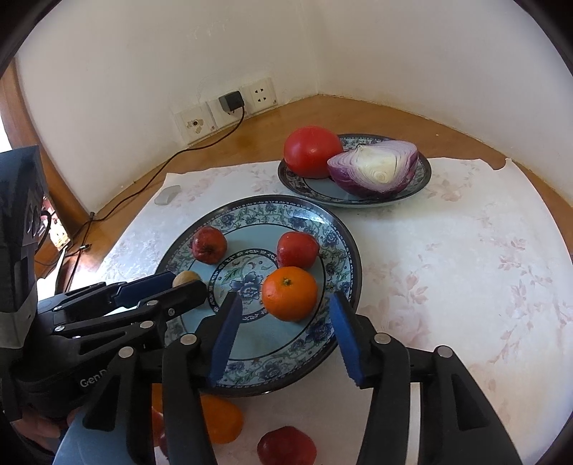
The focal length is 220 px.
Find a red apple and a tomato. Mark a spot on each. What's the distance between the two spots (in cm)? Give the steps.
Red apple: at (210, 243), depth ~ 17.3 cm
Tomato: at (309, 147), depth ~ 21.0 cm
Gap in the image plane ~ 12.9 cm
Depth gap = 21.0 - 17.3 = 3.7 cm
Total distance = sqrt(gap in the image plane**2 + depth gap**2) = sqrt(12.9**2 + 3.7**2) = 13.4 cm
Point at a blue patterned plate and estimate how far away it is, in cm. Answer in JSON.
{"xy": [273, 352], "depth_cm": 12.6}
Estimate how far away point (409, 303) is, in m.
0.13
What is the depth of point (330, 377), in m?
0.11
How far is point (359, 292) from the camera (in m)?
0.12
